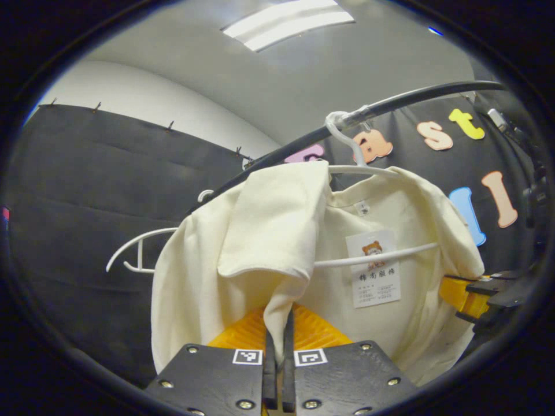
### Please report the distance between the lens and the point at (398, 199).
187 mm

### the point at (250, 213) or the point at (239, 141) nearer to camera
The point at (250, 213)

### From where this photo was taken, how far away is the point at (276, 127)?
2616 mm

